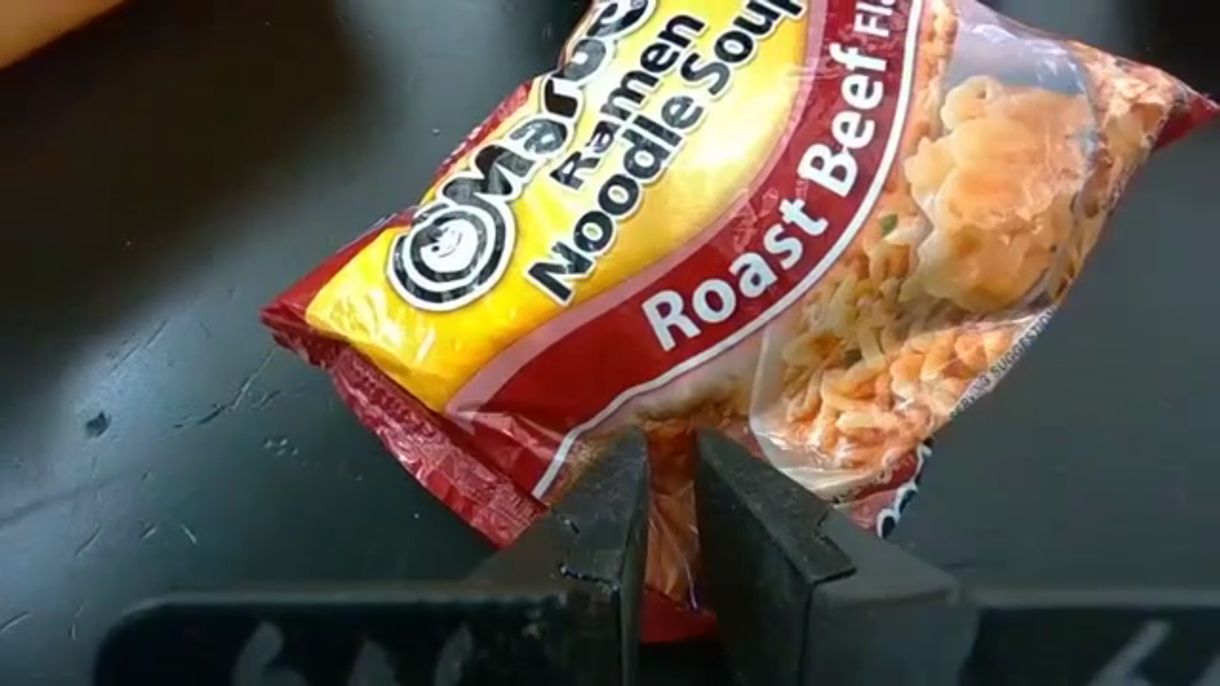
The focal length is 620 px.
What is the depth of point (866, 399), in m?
0.097
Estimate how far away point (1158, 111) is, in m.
0.097
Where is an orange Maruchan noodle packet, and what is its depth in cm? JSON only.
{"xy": [752, 235], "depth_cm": 9.2}
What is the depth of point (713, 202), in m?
0.092
